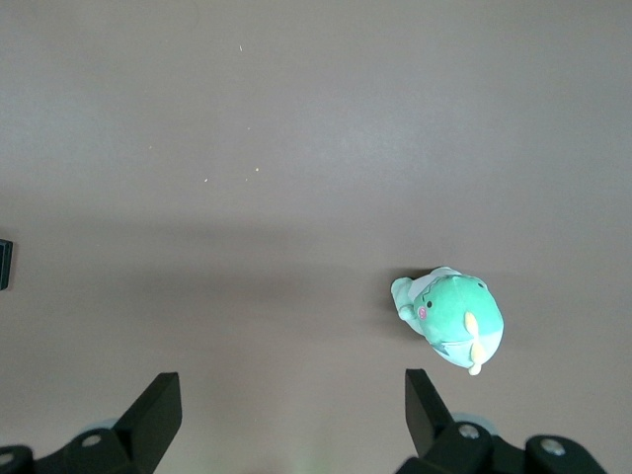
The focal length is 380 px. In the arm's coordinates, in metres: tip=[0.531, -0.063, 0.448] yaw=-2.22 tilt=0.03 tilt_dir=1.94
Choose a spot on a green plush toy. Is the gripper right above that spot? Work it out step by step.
Green plush toy: pixel (446, 305)
Where the gripper would land: (313, 236)
Offset right in the picture: about 0.159 m
Offset up in the picture: about -0.061 m
Picture right, in the arm's axes = (cos(yaw), sin(yaw)) = (cos(-2.22), sin(-2.22)) = (-0.605, -0.797)
Picture up, in the arm's axes = (-sin(yaw), cos(yaw)) = (0.797, -0.605)
Move = offset right * picture right + offset up * picture up = 0.159 * (-0.605, -0.797) + (-0.061) * (0.797, -0.605) = (-0.145, -0.090) m
Goal = tip + move = (0.531, -0.063) + (-0.145, -0.090) = (0.386, -0.153) m
Distance to move = sqrt((-0.145)^2 + (-0.090)^2) = 0.171 m
Lined up (within 0.02 m)? 0.171 >= 0.02, so no
